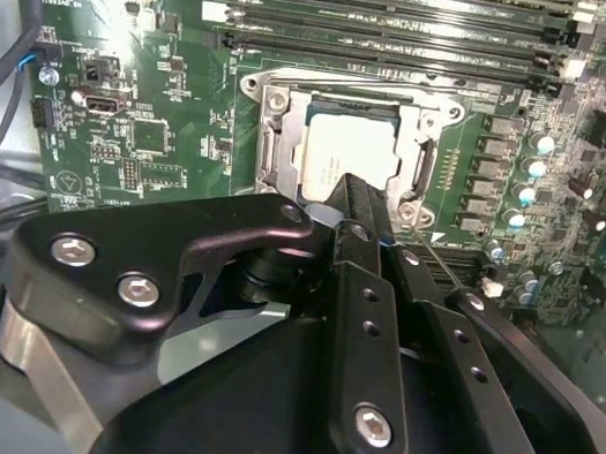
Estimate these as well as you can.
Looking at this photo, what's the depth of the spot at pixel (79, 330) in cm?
6.7 cm
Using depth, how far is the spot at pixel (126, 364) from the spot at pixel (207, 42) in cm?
16.5 cm
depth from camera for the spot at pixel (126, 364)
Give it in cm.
7.0 cm
